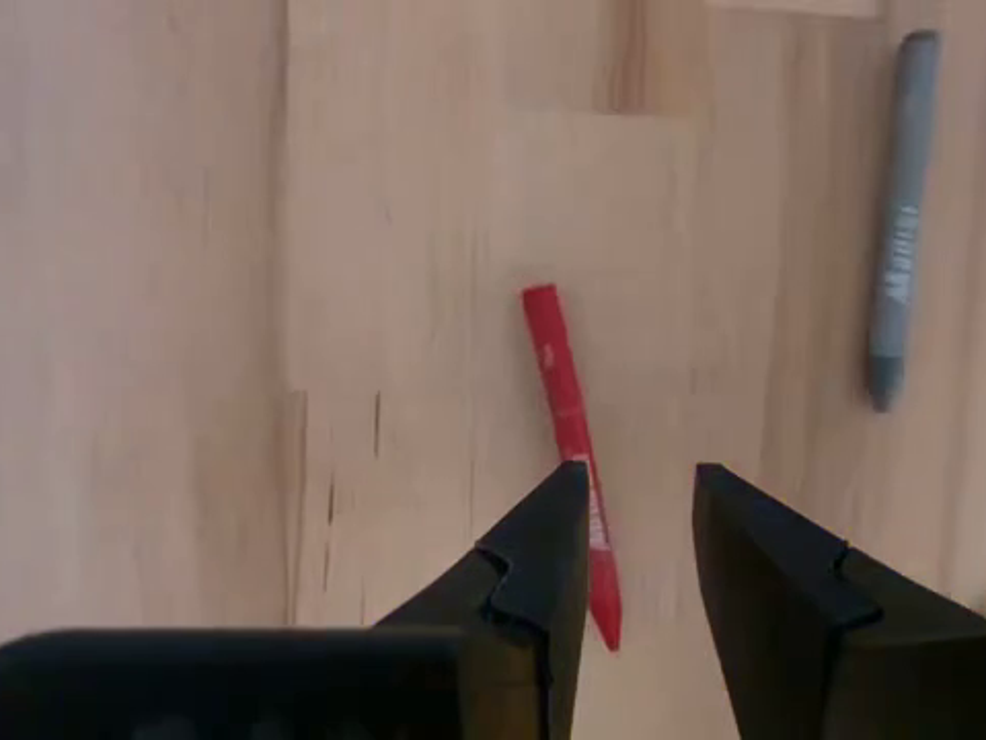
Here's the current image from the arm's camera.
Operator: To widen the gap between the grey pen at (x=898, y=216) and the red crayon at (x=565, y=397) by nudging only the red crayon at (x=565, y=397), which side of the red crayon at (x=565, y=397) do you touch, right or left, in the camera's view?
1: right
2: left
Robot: 1: right
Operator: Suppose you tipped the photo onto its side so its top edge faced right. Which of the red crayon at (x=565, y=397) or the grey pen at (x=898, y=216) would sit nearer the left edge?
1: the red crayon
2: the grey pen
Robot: 1: the red crayon
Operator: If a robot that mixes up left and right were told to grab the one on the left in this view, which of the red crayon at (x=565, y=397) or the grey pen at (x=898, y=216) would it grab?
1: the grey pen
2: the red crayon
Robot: 1: the grey pen
